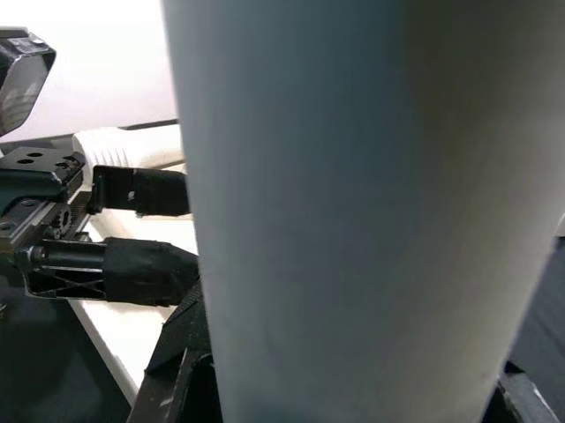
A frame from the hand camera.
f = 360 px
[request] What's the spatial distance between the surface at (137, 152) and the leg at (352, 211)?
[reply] 0.305m
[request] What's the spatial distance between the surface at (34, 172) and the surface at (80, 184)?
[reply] 0.028m
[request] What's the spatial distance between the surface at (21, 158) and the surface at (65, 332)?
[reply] 0.116m
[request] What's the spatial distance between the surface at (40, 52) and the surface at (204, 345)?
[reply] 0.141m
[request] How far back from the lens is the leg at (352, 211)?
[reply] 0.044m
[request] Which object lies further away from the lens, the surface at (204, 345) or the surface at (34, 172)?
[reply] The surface at (34, 172)
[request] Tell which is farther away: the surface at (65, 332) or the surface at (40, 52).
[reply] The surface at (65, 332)
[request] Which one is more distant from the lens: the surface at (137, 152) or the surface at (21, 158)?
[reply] The surface at (137, 152)
